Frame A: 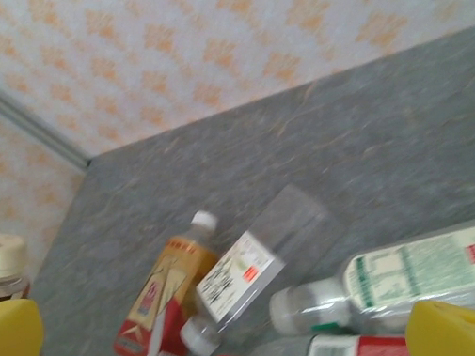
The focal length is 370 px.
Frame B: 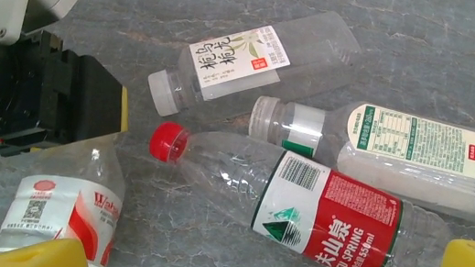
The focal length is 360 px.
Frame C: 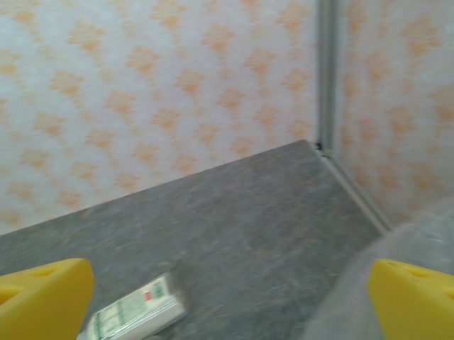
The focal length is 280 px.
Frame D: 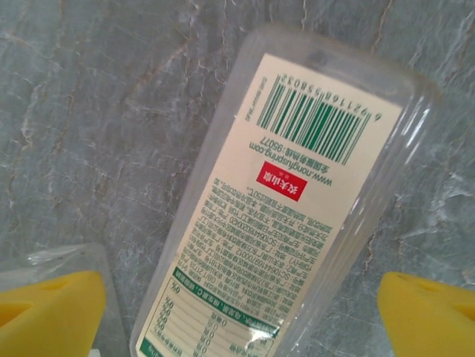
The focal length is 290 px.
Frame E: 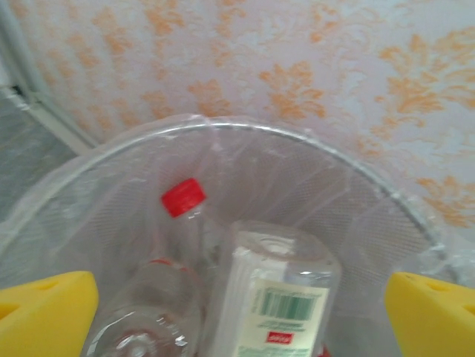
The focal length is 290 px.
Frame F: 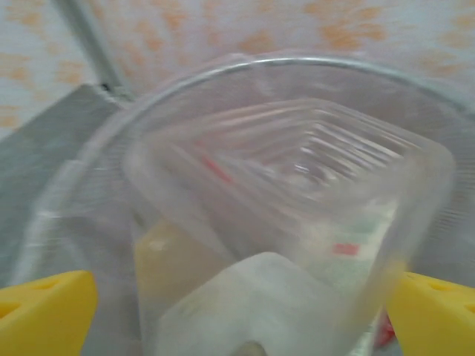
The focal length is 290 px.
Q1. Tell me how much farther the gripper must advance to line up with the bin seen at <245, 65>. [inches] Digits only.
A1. 5.2

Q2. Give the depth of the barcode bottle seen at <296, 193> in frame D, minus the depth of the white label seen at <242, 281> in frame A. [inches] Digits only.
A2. -11.0

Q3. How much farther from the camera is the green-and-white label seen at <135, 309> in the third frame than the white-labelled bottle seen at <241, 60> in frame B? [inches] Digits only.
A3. 2.7

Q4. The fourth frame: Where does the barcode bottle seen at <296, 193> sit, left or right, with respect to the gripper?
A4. right

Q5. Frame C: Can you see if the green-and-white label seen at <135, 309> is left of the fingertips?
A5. yes

